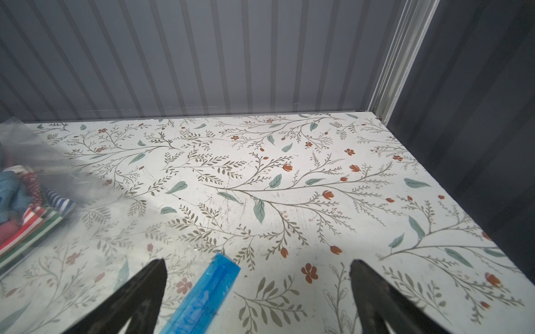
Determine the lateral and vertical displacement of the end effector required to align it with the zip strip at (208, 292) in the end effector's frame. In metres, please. left by 0.050 m, down by 0.097 m
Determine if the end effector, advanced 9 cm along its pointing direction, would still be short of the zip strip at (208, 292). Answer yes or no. no
